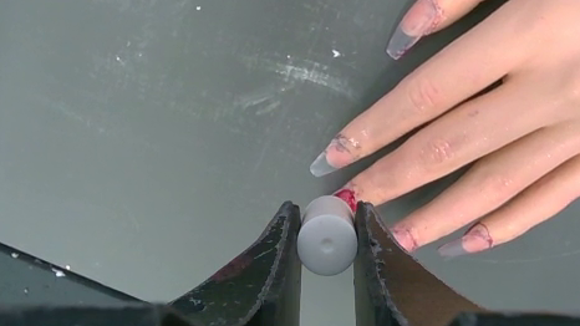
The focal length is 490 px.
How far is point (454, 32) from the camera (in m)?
0.177
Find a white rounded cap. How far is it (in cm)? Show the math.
Position in the image: (327, 240)
Edges: (298, 235), (355, 235)
Size in the image = 355 - 298 = 57 px
True size ≈ 1.4 cm
Distance from the camera = focal length · true size / size in the image = 490 · 1.4 / 57 = 12.0 cm
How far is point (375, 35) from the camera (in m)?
0.181
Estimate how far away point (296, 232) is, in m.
0.121
